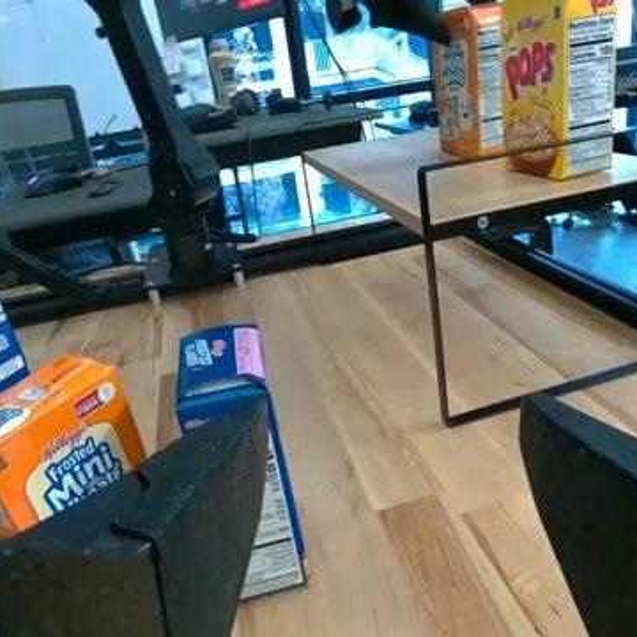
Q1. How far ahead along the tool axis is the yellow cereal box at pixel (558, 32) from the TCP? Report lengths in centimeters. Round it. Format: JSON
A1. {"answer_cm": 31}

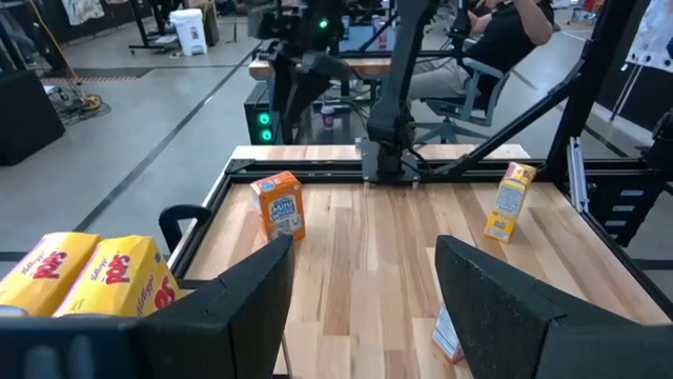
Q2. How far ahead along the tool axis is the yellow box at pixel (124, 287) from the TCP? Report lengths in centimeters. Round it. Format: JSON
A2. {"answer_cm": 8}

